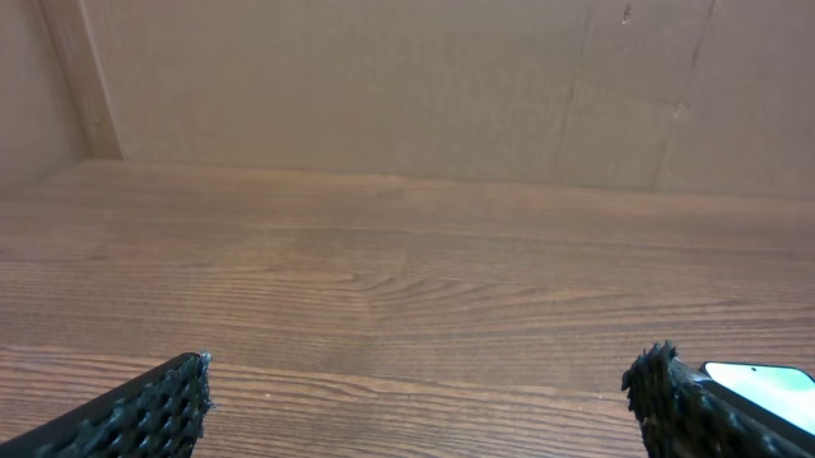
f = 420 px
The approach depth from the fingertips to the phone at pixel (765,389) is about 14 centimeters.
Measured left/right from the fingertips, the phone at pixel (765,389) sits 25 centimeters right.
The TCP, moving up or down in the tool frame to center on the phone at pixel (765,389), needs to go 16 centimeters down.
